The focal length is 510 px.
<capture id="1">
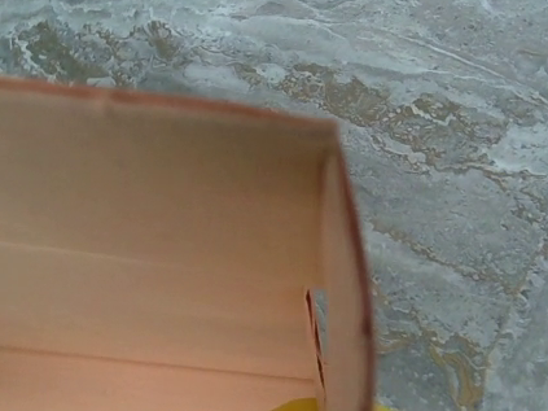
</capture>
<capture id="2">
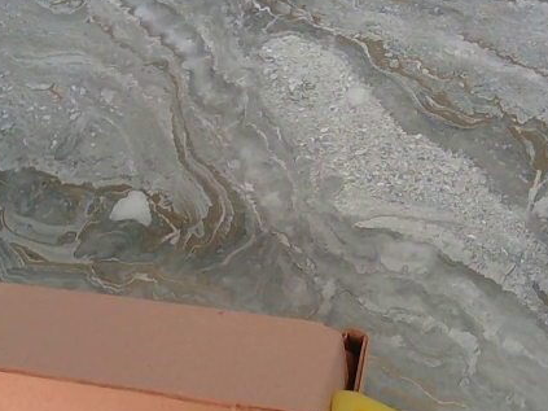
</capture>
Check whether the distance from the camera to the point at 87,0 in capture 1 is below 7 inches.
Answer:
no
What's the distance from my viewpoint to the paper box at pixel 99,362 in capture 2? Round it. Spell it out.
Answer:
three inches
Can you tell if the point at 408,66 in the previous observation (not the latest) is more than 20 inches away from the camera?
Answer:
no
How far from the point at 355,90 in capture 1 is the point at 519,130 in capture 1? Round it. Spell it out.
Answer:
three inches
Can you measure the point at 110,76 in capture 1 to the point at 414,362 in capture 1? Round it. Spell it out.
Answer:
nine inches
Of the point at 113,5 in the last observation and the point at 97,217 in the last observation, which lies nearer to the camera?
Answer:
the point at 97,217 in the last observation
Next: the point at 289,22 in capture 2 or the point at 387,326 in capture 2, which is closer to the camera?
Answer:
the point at 387,326 in capture 2
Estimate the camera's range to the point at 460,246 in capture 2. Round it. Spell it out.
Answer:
nine inches
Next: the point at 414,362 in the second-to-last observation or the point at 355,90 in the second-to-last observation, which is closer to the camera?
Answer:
the point at 414,362 in the second-to-last observation
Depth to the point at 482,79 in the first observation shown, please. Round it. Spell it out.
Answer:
eleven inches
